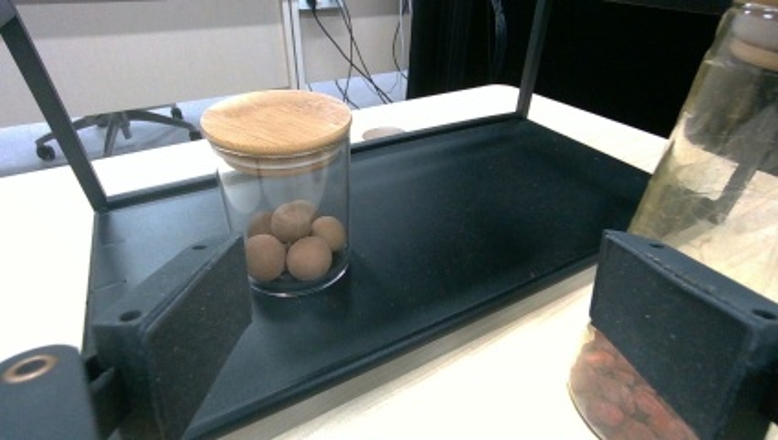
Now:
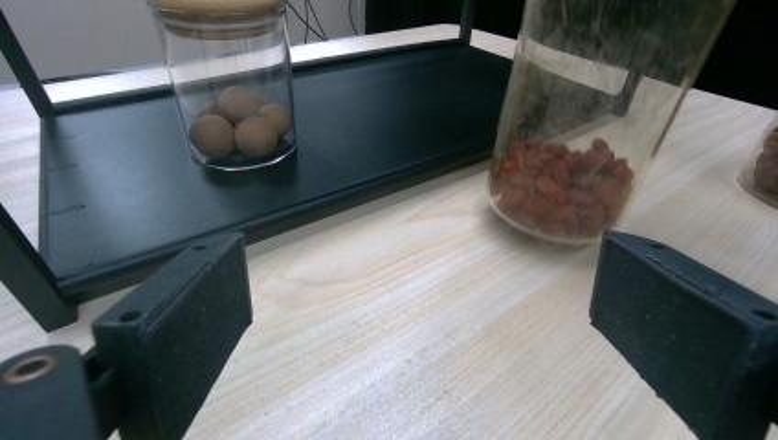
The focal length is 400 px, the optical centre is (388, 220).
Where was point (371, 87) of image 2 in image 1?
[426, 176]
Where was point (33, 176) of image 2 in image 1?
[82, 286]
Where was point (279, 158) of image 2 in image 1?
[333, 280]
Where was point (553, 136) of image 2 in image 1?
hidden
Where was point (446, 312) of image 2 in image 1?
out of view
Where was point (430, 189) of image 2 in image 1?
[497, 326]
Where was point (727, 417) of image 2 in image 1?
on the gripper
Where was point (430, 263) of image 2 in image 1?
out of view
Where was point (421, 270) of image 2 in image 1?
out of view
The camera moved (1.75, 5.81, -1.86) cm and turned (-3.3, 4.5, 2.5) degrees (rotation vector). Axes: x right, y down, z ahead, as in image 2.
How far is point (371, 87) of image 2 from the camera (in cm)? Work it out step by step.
Match in image 1: (426, 176)
Lens distortion: small
With the camera's turn undone = (426, 176) rotated by (3.3, -4.5, -2.5) degrees = (392, 152)
Parallax in y = 152 - 87 = 65 px
Pixels from centre = 152 - 220 = -68 px
Depth = (focal length × move down - pixels from centre × move ahead) / parallax = (400 × 5.81 - (-68) × (-1.86)) / 65 = (2324 - 126.48) / 65 = 2197.52 / 65 = 33.8 cm
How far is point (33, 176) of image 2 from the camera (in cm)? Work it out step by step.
Match in image 1: (82, 286)
Lens distortion: small
With the camera's turn undone = (82, 286) rotated by (3.3, -4.5, -2.5) degrees = (35, 281)
Parallax in y = 281 - 176 = 105 px
Pixels from centre = 281 - 220 = 61 px
Depth = (focal length × move down - pixels from centre × move ahead) / parallax = (400 × 5.81 - 61 × (-1.86)) / 105 = (2324 - (-113.46)) / 105 = 2437.46 / 105 = 23.2 cm
